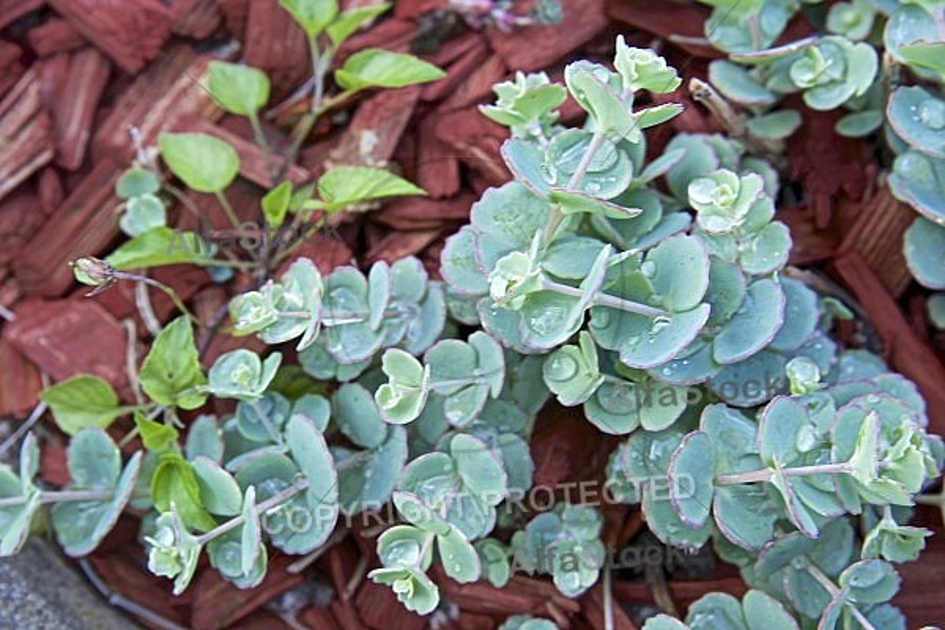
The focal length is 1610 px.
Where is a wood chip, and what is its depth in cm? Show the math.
Location: (71, 233)
Endpoints: (25, 292), (118, 167)
Size in the image = √((118 − 25)² + (292 − 167)²) = 156 px
Physical size ≈ 4.4 cm
Distance from the camera = focal length × physical size / size in the image = 1610 × 4.4 / 156 = 45.4 cm
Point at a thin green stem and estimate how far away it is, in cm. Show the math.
Location: (785, 471)
Endpoints: (714, 481), (851, 466)
Size in the image = √((851 − 714)² + (481 − 466)²) = 138 px
Physical size ≈ 3.2 cm
Distance from the camera = focal length × physical size / size in the image = 1610 × 3.2 / 138 = 37.3 cm
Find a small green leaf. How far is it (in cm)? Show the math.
Location: (358, 188)
Endpoints: (306, 203), (422, 189)
Size in the image = √((422 − 306)² + (203 − 189)²) = 117 px
Physical size ≈ 3.1 cm
Distance from the camera = focal length × physical size / size in the image = 1610 × 3.1 / 117 = 42.7 cm
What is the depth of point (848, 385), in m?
0.40
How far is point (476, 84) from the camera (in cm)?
45.5
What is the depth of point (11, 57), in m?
0.46
